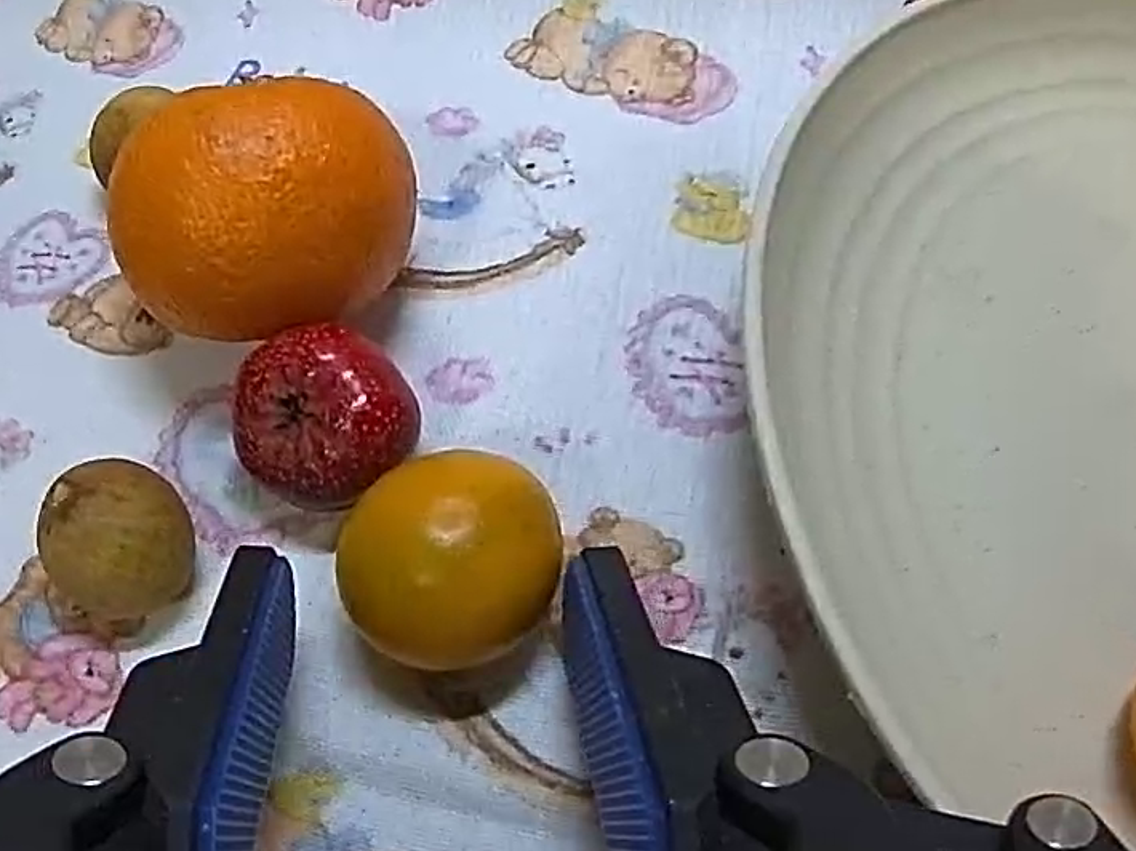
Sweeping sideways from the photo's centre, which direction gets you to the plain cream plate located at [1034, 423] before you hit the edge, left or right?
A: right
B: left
A
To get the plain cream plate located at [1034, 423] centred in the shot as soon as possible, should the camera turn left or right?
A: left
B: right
B
